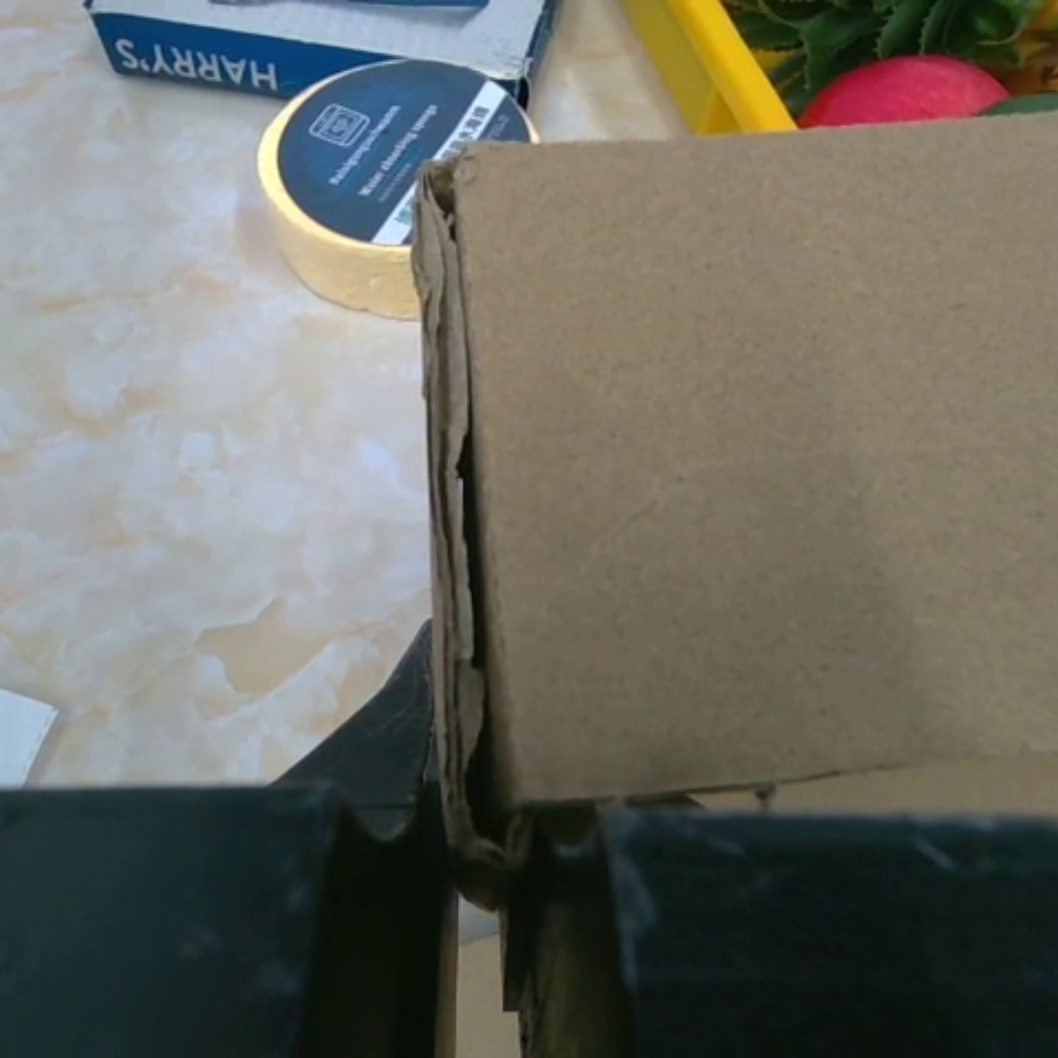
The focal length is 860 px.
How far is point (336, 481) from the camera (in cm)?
30.5
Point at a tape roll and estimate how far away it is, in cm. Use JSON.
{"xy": [342, 155], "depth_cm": 31.8}
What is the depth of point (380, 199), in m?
0.309
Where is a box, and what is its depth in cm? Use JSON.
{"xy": [799, 468], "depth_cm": 7.1}
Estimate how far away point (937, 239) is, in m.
0.077
